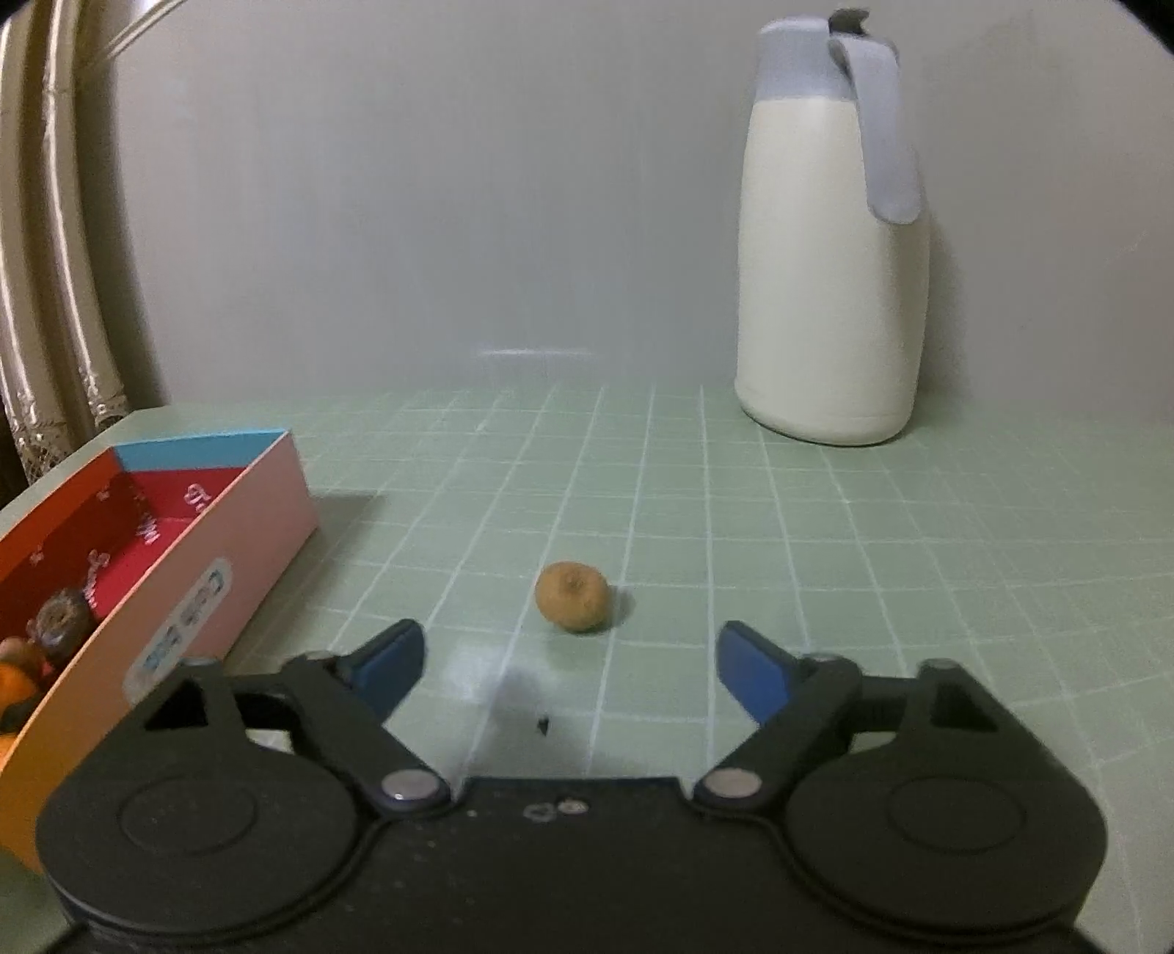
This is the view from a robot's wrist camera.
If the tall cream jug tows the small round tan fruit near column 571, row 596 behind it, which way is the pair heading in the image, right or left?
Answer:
right
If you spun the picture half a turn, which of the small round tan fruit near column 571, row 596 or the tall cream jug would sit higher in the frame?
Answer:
the small round tan fruit
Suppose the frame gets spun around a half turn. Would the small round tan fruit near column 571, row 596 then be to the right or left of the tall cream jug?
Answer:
right
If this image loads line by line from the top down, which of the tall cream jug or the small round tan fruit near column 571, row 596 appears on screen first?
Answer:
the tall cream jug
